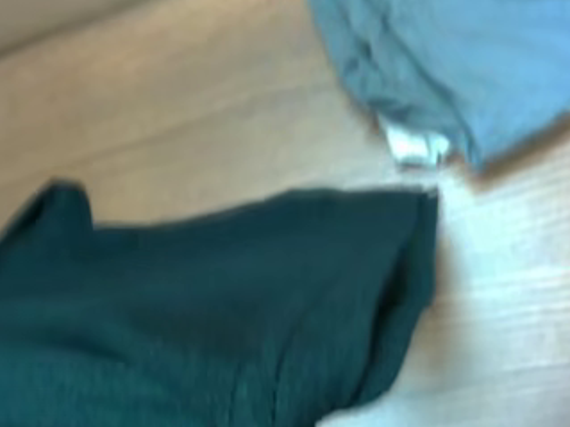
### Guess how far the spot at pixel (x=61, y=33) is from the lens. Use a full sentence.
The depth of the spot at pixel (x=61, y=33) is 0.668 m.

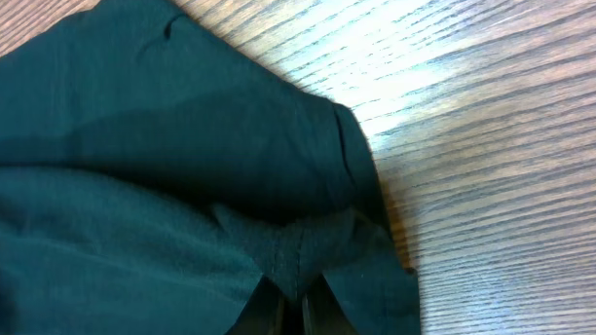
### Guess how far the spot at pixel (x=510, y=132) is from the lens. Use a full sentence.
The depth of the spot at pixel (x=510, y=132) is 0.154 m.

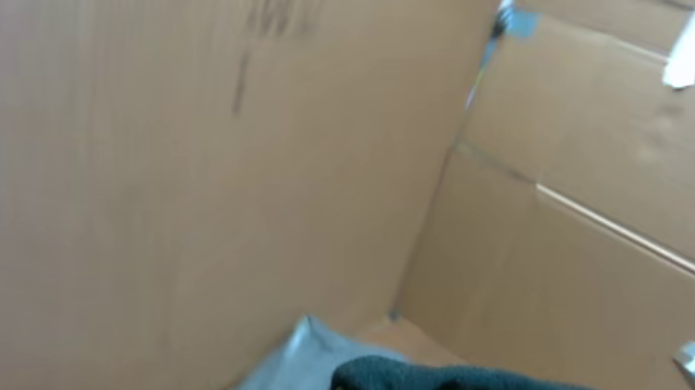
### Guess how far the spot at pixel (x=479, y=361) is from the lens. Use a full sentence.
The depth of the spot at pixel (x=479, y=361) is 1.143 m.

